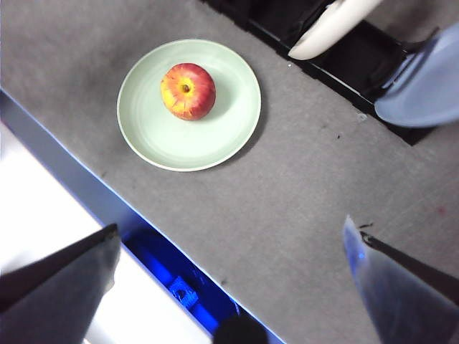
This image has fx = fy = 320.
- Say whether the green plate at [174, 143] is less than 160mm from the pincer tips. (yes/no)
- No.
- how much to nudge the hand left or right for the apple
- 60mm left.
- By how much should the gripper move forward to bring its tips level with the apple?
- About 308mm.
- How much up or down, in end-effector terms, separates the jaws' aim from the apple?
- 25mm up.
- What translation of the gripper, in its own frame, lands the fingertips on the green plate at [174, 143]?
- 84mm left; 56mm down; 323mm forward.
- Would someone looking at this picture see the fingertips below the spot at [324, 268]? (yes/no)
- No.
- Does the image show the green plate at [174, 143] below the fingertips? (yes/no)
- No.
